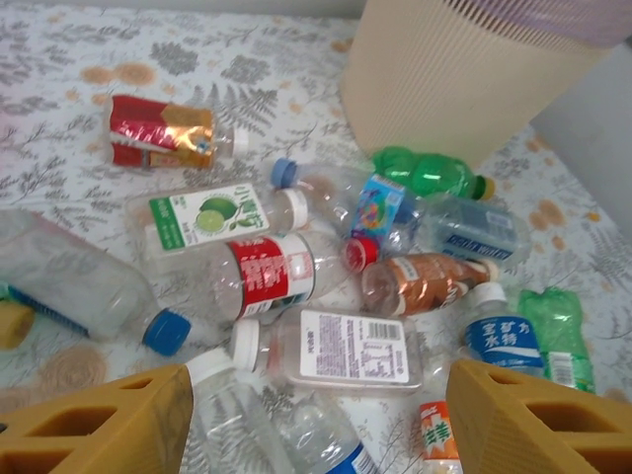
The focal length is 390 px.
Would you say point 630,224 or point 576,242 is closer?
point 576,242

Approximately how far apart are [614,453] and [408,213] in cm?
33.1

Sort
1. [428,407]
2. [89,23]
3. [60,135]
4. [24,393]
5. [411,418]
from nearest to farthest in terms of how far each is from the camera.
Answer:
[24,393]
[428,407]
[411,418]
[60,135]
[89,23]

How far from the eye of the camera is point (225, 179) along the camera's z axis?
0.413 metres

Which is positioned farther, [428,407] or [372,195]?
[372,195]

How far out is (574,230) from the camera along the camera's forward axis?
563mm

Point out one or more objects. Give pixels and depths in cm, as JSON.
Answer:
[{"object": "green bottle", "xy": [425, 172], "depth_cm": 44.3}, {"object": "white-labelled bottle", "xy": [347, 352], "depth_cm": 31.2}]

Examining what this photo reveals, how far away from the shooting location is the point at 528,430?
0.199 feet

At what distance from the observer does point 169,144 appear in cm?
35.7

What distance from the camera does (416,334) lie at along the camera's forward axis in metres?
0.338

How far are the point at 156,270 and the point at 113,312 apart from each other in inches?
2.27

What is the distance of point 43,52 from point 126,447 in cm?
50.6

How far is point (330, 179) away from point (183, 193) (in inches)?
6.99

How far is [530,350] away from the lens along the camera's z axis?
34.2 centimetres

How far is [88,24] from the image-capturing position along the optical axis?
0.469 m

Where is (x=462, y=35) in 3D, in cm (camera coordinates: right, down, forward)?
(13.0, -17.5, 33.3)

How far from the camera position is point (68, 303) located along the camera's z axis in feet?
0.847

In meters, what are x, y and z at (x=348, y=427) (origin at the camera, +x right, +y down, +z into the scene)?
(0.025, 0.131, 0.267)
